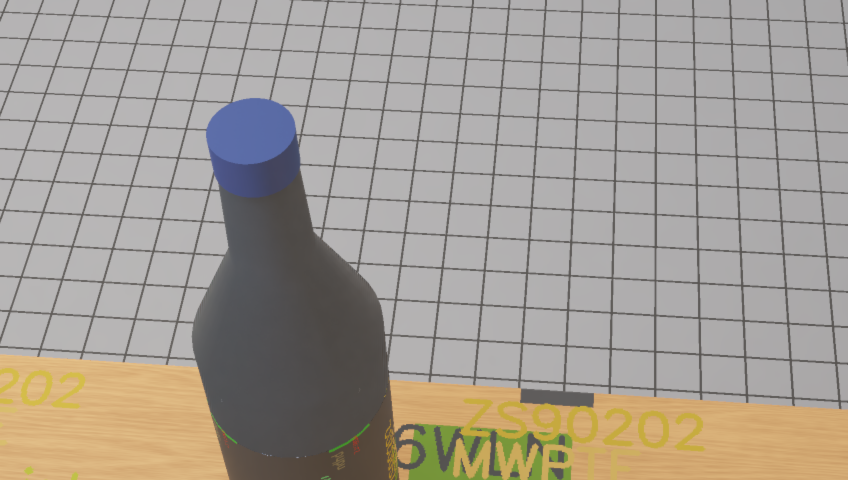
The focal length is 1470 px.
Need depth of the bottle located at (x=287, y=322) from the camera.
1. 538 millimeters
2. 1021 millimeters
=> 1
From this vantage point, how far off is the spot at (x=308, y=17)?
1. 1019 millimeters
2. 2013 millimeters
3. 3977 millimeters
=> 2
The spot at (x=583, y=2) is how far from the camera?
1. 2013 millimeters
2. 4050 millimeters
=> 1
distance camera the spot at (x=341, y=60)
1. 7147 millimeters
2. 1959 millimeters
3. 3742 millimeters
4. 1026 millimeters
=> 2
